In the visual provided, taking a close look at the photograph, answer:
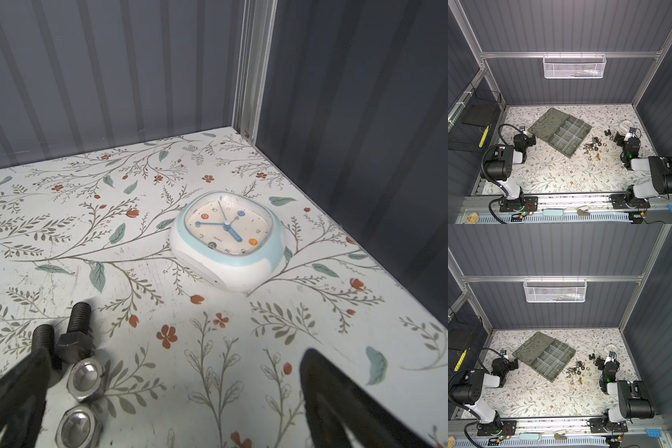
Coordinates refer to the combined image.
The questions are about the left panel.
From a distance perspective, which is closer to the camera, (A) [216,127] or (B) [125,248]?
(B) [125,248]

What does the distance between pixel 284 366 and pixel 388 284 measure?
0.126m

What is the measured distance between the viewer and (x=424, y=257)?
28.1cm

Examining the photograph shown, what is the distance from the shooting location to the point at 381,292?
0.250 metres

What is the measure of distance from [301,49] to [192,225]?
0.283 m

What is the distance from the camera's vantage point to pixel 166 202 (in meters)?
0.310

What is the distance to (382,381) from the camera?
19.9 centimetres

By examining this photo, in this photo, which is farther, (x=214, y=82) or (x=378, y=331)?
(x=214, y=82)

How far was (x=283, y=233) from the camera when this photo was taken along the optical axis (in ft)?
0.810

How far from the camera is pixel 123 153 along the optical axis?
15.19 inches

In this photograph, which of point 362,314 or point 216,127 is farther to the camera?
point 216,127

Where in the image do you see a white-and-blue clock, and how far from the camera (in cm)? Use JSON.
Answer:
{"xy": [229, 240], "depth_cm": 23.2}

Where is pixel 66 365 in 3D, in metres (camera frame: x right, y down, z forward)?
(-0.118, 0.100, 0.172)

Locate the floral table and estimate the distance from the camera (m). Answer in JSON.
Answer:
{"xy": [25, 240], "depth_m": 0.247}

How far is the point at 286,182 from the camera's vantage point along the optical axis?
1.169 ft

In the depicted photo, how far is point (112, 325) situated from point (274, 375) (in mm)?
130

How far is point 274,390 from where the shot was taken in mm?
184

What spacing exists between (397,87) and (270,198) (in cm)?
15.1

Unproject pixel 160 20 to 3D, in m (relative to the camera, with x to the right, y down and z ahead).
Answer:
(-0.095, -0.282, 0.354)
